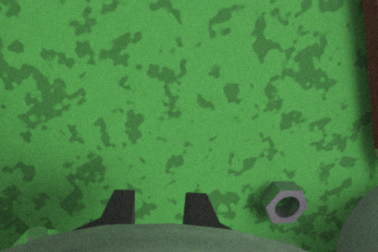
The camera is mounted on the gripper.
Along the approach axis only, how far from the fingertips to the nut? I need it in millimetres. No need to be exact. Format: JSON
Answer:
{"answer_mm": 43}
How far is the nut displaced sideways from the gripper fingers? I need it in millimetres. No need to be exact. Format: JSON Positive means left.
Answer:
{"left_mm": -56}
